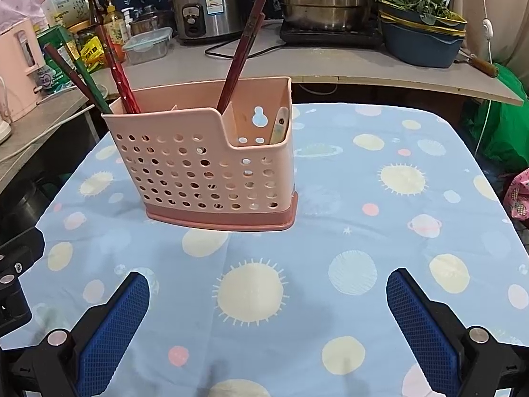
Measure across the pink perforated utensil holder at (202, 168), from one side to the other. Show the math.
Real span ≈ 15.9 cm
Edge pixels: (195, 82), (205, 228)
Span in pixels = √((205 − 195)² + (228 − 82)²) = 146 px
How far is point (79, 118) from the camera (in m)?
0.622
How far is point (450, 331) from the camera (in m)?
0.064
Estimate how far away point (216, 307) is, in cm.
25.3
